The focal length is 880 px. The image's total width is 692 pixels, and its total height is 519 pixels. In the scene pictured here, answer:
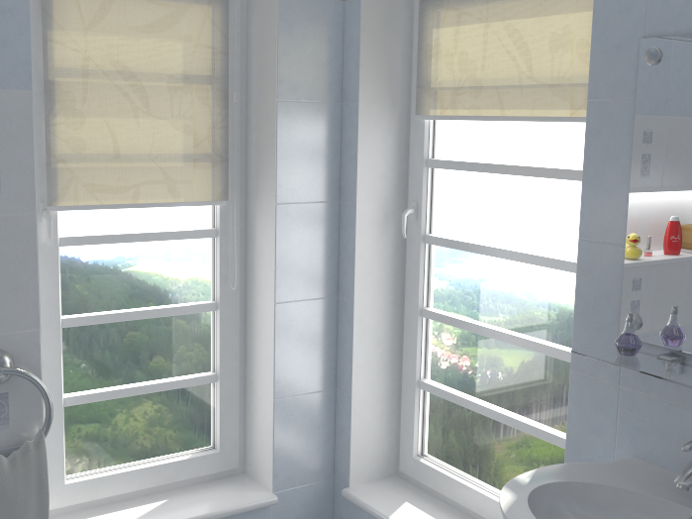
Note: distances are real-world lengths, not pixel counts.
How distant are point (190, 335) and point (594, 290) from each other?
145 centimetres

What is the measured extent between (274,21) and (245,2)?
0.21 m

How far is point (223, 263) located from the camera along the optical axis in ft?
9.87

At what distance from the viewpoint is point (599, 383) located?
2.12 meters

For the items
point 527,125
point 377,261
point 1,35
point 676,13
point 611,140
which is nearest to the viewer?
point 676,13

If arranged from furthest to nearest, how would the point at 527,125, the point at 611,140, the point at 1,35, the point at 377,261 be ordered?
the point at 377,261
the point at 527,125
the point at 1,35
the point at 611,140

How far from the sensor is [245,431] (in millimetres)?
3174

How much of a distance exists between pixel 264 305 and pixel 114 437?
0.65 m

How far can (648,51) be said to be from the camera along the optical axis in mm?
1928

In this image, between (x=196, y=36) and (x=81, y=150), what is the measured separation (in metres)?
0.52

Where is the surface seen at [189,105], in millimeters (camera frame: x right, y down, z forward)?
(-505, -498, 2845)

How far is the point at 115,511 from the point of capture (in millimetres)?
2864

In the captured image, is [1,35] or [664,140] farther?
[1,35]

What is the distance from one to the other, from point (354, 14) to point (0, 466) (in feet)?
5.71

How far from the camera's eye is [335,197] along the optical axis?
300cm

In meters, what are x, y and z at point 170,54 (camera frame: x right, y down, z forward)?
(-0.55, -0.65, 2.78)

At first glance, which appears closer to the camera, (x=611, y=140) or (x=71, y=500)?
(x=611, y=140)

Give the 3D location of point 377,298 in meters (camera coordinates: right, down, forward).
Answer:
(0.11, 0.14, 3.04)

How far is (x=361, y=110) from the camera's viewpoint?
2.90 m

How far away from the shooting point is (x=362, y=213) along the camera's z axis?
2.96m

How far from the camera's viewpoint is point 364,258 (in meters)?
2.99

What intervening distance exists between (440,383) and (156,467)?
1.00 meters
